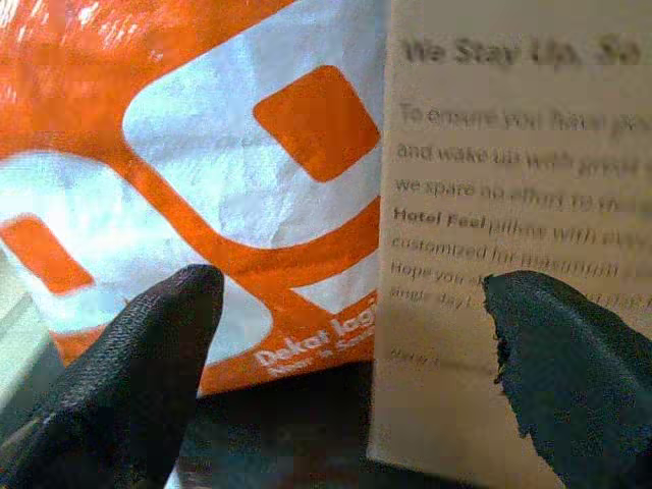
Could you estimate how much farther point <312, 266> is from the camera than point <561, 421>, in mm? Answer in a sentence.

The extra depth of point <312, 266> over point <561, 421> is 180 mm.

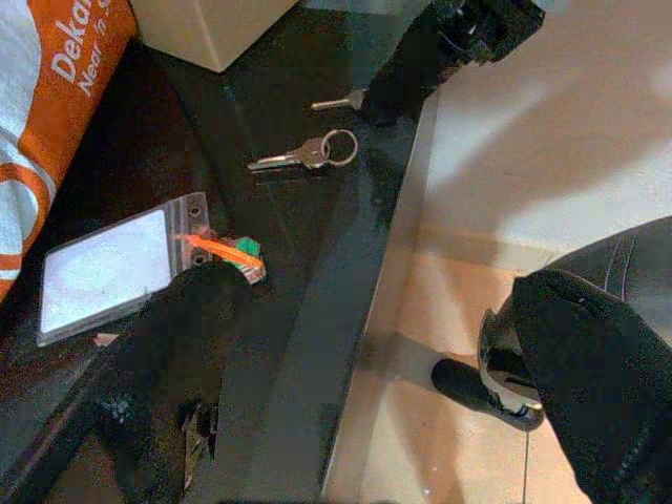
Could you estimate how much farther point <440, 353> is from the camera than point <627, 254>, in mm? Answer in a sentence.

The extra depth of point <440, 353> over point <627, 254> is 520 mm.

